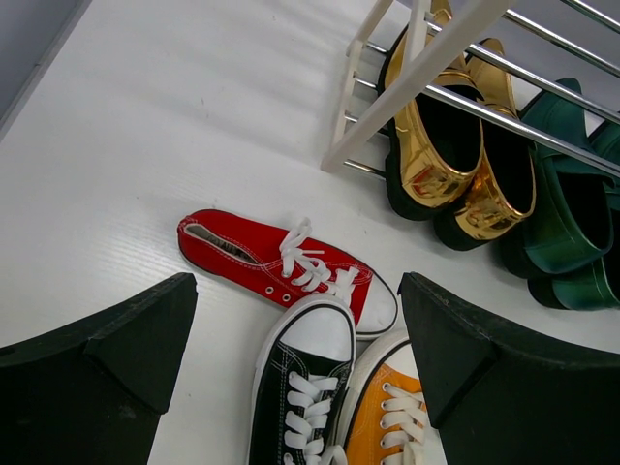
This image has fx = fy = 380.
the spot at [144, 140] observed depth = 40 cm
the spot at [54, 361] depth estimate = 7 cm
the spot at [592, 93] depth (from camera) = 60 cm
